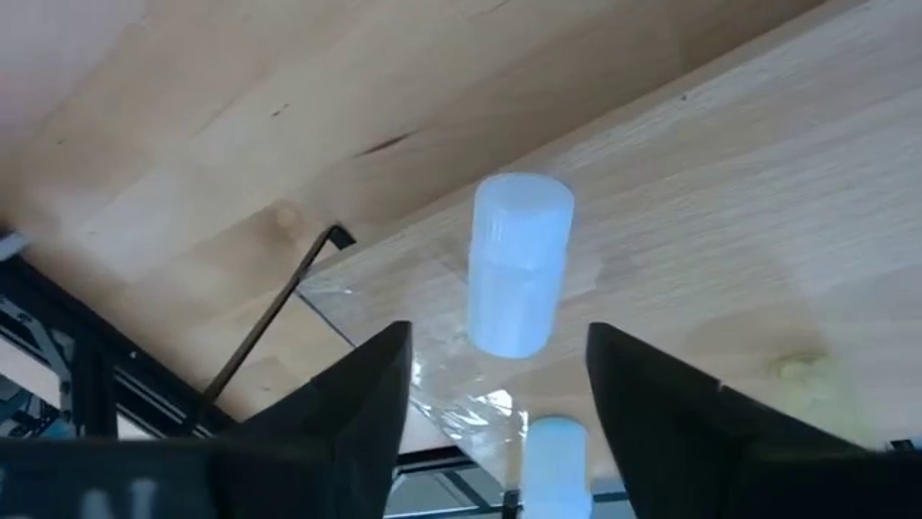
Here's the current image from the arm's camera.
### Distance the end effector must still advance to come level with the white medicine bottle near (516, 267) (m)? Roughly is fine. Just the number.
0.05

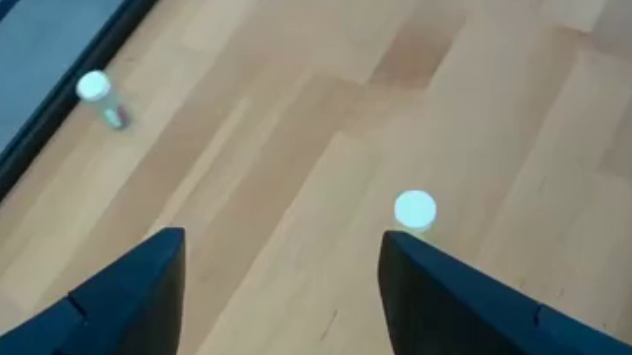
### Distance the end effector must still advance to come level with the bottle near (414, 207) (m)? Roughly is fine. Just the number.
0.24

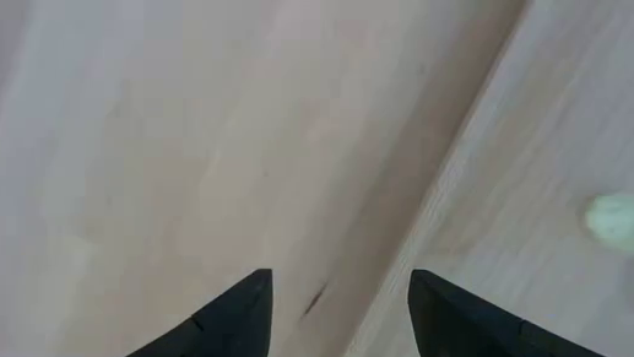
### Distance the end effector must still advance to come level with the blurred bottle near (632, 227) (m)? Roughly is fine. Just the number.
0.07

